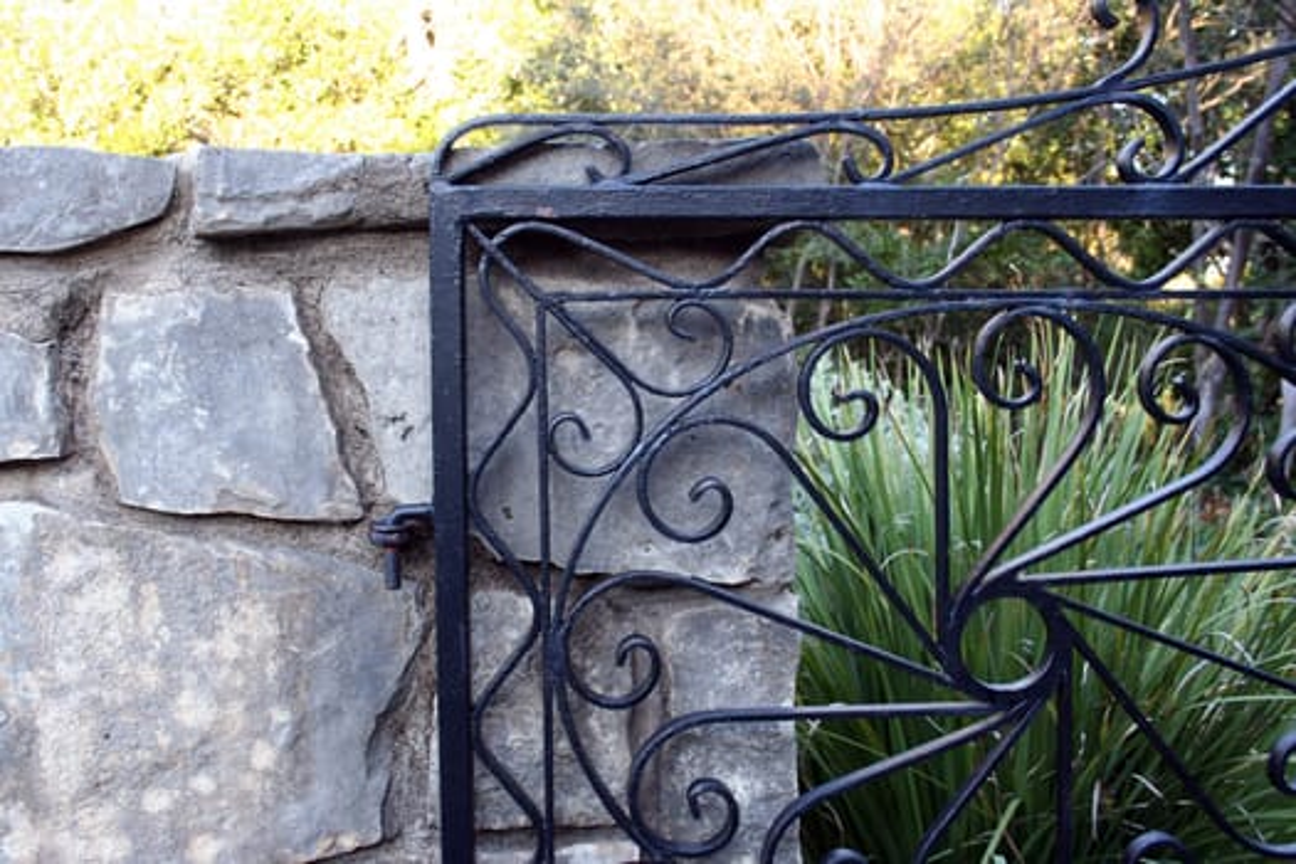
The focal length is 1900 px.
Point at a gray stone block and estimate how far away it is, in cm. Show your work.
Pixel: (635, 420)
Opposite edges: (470, 346), (791, 507)
Size in pixels = sqrt((791 - 470)^2 + (507 - 346)^2) = 359 px
Physical size ≈ 32.0 cm
Distance = focal length * physical size / size in pixels = 1900 * 32.0 / 359 = 169.4 cm
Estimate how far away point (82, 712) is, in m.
1.656
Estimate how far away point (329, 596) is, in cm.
168.6
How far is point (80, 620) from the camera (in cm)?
165.1
